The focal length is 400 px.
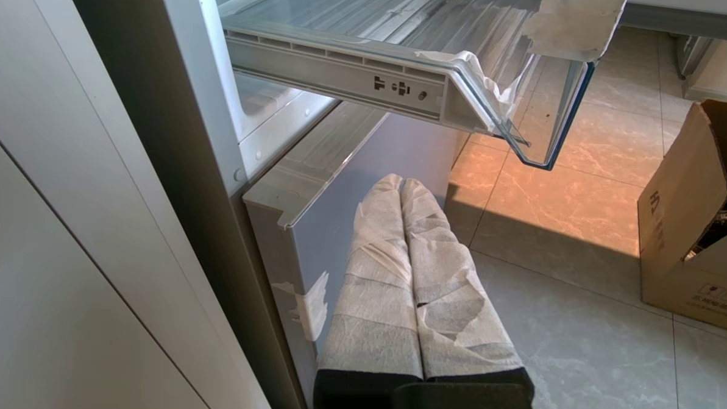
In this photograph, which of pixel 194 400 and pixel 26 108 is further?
pixel 194 400

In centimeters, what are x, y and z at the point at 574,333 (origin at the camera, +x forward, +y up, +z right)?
(109.9, -35.9, 58.9)

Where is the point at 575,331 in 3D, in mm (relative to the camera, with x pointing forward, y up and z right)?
(1099, -355, 591)

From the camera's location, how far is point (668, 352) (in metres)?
1.057

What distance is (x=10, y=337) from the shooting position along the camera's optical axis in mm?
229

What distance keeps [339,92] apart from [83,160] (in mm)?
179

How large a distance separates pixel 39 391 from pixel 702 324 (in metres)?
1.462

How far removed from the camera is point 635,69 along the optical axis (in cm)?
215.3

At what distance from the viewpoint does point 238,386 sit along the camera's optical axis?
0.505 metres

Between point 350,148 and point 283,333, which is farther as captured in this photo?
point 283,333

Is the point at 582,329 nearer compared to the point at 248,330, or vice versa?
the point at 248,330

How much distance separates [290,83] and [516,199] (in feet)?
4.265

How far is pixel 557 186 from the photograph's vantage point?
1.517 meters

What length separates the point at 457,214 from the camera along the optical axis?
4.641 ft

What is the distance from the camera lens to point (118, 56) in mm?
265

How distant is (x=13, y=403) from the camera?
24.4cm

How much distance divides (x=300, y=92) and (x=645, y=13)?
0.513 metres

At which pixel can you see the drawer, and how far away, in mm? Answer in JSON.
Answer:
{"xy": [340, 74], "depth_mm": 310}
